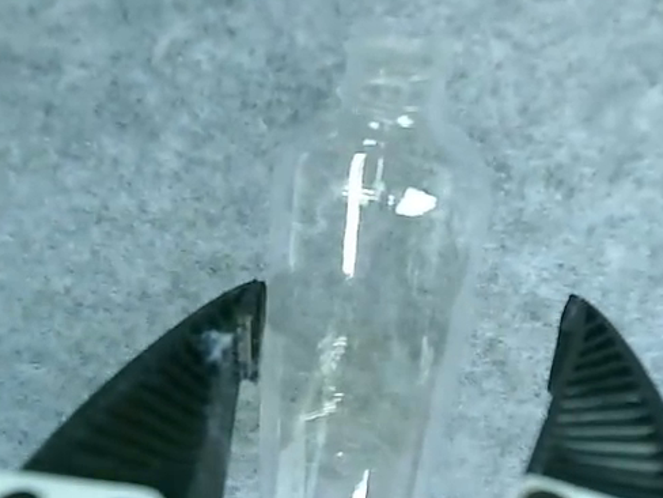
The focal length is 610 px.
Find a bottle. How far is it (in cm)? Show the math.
Position in the image: (382, 187)
Endpoints: (269, 263), (472, 277)
Span in pixels = √((472 - 269)² + (277 - 263)²) = 203 px
True span ≈ 4.9 cm
Depth = focal length × true span / span in pixels = 610 × 4.9 / 203 = 14.7 cm
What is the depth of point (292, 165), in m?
0.137
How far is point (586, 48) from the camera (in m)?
0.123
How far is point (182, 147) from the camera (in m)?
0.137
